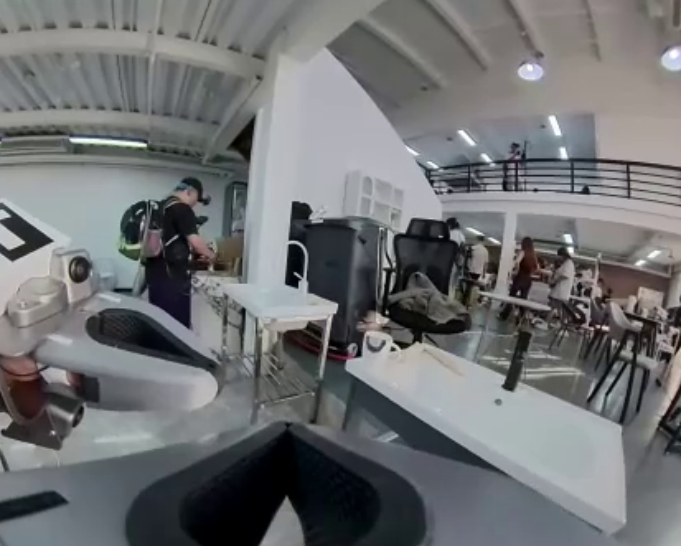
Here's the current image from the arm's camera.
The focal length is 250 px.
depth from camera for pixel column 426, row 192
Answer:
470.3 cm
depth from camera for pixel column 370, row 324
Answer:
197.8 cm
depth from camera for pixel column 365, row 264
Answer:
188.3 cm
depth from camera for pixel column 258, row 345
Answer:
114.0 cm
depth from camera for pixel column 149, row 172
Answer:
386.5 cm
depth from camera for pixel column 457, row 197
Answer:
667.7 cm
